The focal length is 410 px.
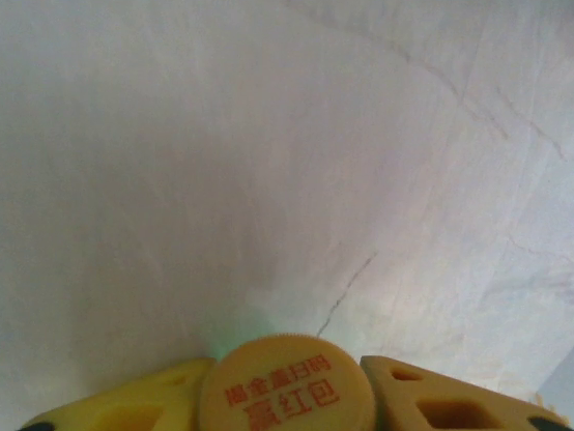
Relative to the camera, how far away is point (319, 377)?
7.0cm

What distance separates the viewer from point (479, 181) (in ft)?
0.38

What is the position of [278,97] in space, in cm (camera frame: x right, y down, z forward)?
(-0.1, -1.9, 6.8)

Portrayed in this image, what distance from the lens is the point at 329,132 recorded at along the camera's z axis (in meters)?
0.08

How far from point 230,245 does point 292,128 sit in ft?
0.08

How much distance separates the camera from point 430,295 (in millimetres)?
133

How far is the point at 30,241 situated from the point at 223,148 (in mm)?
31

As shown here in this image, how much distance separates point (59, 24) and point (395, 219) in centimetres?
8.0

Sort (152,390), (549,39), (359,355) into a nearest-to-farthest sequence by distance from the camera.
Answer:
(152,390)
(549,39)
(359,355)

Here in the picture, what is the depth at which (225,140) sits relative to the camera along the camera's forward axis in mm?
66

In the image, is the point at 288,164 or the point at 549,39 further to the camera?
the point at 549,39

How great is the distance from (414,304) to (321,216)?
0.203 feet

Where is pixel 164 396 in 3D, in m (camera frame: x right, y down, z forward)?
(-0.022, 0.032, 0.070)

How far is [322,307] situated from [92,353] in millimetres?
54

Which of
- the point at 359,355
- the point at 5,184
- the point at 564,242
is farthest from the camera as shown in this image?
the point at 564,242

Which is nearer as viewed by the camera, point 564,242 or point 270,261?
point 270,261

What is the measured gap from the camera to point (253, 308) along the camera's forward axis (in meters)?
0.09

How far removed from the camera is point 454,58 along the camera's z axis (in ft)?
0.28

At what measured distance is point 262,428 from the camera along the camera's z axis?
63 mm

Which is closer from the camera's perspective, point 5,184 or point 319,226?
point 5,184

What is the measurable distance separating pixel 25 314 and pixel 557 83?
13.6 centimetres

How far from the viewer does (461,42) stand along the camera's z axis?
0.09 meters

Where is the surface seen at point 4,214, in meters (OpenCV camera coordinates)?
(-0.038, 0.000, 0.053)
